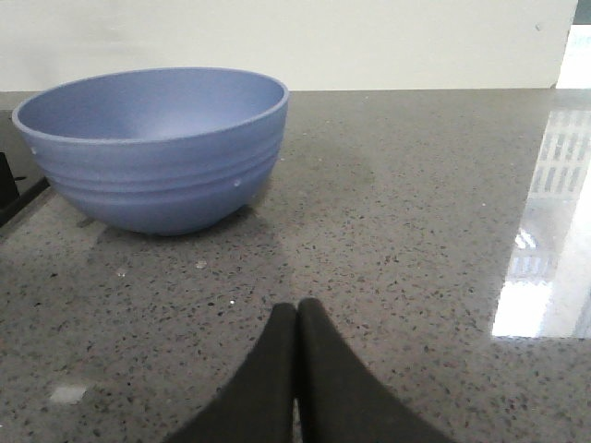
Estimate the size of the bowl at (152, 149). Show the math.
Real size ≈ 12.2 cm
Opposite edges: (34, 158), (280, 146)
Apparent size = √((280 - 34)² + (158 - 146)²) = 246 px
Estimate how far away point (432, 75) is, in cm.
54.3
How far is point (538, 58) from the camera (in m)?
0.532
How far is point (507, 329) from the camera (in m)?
0.201
